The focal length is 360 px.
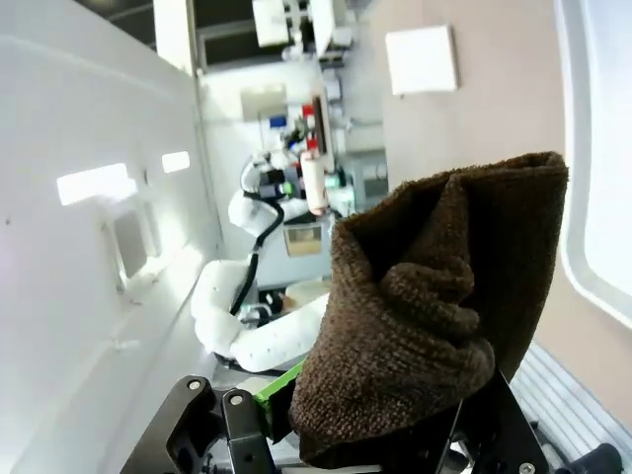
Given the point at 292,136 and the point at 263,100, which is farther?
the point at 263,100

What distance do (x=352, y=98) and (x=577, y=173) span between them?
488.2 cm

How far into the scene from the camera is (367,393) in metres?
0.085

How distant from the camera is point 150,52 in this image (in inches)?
137.25

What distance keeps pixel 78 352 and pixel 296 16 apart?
4878mm

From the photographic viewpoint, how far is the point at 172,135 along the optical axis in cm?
414.1

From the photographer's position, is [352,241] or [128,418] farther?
[128,418]

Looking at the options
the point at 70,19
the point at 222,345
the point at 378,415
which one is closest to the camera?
the point at 378,415

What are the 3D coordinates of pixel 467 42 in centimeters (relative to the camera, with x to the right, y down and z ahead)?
(22.9, -30.5, 45.1)

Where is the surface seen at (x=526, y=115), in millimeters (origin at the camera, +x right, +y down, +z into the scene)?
(255, -158, 365)

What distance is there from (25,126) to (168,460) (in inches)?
87.94

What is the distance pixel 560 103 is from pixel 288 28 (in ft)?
17.294

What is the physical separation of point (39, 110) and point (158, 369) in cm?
233.0

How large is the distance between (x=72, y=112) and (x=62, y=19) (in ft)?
2.356

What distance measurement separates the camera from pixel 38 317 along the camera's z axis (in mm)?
1497

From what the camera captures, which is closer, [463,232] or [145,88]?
[463,232]

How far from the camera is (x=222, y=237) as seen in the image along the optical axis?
19.637ft

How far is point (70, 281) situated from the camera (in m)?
1.868

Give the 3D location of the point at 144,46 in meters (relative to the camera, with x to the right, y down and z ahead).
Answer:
(-1.909, -2.219, 3.290)

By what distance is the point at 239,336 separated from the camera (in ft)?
2.844

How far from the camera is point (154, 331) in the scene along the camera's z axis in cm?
299.5

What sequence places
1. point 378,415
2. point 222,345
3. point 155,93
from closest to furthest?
point 378,415 → point 222,345 → point 155,93

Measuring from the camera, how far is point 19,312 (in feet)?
4.422
